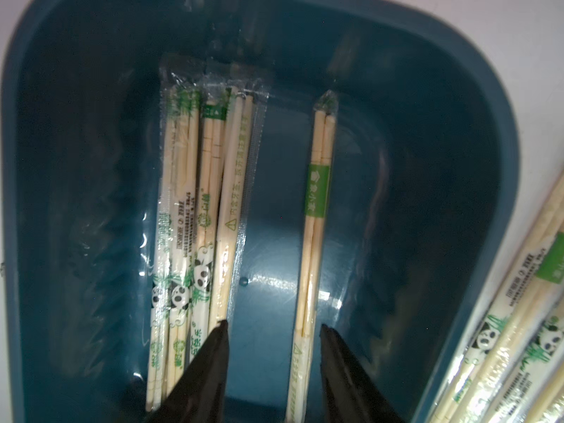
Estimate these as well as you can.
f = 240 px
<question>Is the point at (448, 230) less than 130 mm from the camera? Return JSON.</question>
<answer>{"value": true}</answer>
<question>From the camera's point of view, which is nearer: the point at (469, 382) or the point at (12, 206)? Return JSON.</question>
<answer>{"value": "point at (12, 206)"}</answer>
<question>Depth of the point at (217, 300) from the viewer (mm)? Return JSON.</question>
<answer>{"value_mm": 143}</answer>
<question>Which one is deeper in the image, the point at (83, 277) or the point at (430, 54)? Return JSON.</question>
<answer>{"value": "point at (83, 277)"}</answer>
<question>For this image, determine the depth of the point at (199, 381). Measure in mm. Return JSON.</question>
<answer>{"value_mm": 68}</answer>
